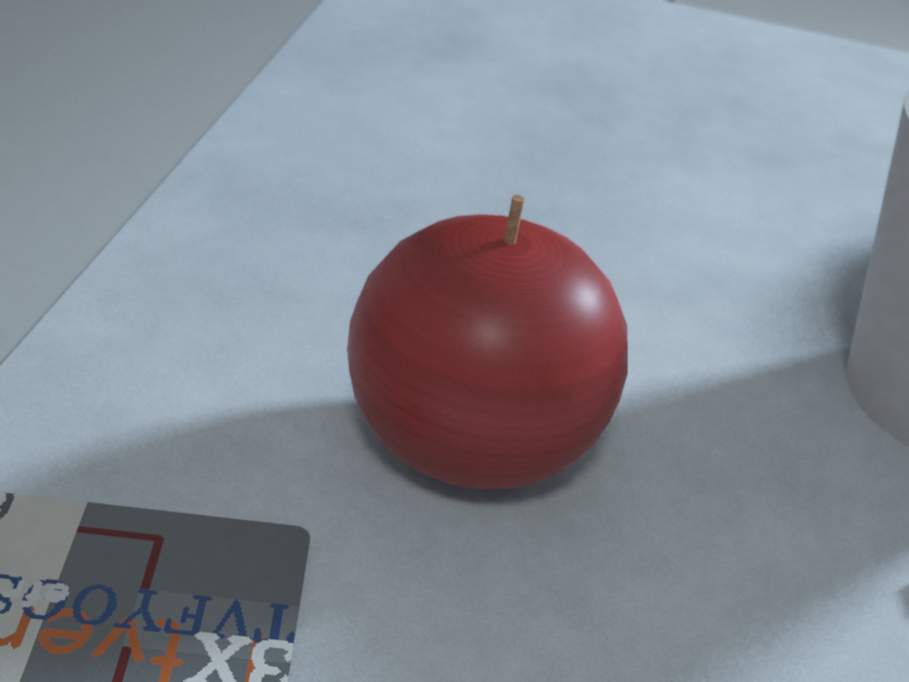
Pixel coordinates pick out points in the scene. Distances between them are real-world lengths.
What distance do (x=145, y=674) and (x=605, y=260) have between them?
7.41 inches

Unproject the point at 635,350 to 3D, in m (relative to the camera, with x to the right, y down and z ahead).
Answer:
(0.048, 0.002, 0.313)

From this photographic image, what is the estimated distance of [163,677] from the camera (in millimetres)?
210

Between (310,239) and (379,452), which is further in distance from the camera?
(310,239)

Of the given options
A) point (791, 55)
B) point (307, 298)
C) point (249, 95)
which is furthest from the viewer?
point (791, 55)

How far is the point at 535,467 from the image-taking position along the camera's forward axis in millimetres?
240

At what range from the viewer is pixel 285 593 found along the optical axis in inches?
9.02

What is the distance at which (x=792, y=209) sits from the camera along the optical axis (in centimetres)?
39.0

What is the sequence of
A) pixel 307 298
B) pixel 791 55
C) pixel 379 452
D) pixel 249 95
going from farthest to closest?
pixel 791 55, pixel 249 95, pixel 307 298, pixel 379 452

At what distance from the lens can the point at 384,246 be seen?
1.102ft

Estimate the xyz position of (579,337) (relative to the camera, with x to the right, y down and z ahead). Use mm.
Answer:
(24, -1, 232)

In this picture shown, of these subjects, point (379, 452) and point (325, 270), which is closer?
point (379, 452)

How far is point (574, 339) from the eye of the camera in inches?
9.10

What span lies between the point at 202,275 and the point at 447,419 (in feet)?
0.358

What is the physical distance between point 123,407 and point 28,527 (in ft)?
0.134

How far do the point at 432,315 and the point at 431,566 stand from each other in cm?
5.2

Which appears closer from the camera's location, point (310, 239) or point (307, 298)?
point (307, 298)

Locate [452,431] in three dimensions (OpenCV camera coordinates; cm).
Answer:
(0.0, 1.8, 23.1)

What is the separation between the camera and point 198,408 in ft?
0.885

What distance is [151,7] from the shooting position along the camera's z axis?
2.023 m

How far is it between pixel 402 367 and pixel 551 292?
0.033 m

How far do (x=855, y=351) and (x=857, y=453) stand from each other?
3.0cm

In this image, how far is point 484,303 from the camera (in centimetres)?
22.8
